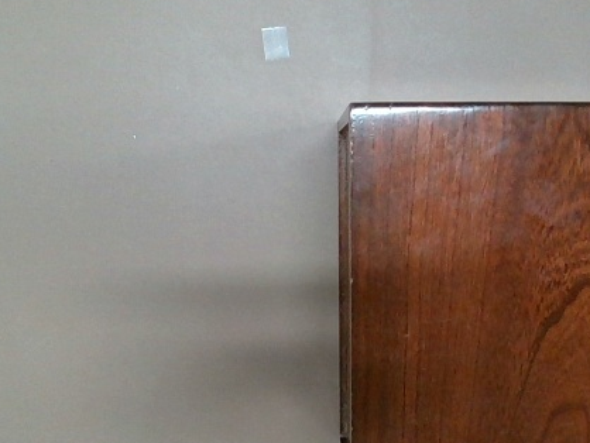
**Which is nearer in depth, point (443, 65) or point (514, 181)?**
It looks like point (514, 181) is nearer.

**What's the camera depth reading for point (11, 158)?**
Roughly 55.8 centimetres.

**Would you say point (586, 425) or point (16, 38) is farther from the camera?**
Point (16, 38), it's more distant.

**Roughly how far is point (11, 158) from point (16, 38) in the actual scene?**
About 11.4 centimetres apart.

